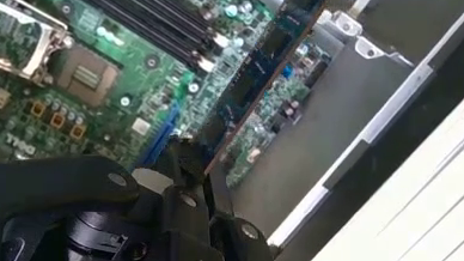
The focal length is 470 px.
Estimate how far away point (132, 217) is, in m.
0.112
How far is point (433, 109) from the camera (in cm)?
22.8
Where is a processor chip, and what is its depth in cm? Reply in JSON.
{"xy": [89, 76], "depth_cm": 37.9}
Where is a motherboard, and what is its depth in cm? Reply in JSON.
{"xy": [108, 55], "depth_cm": 37.3}
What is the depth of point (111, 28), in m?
0.362
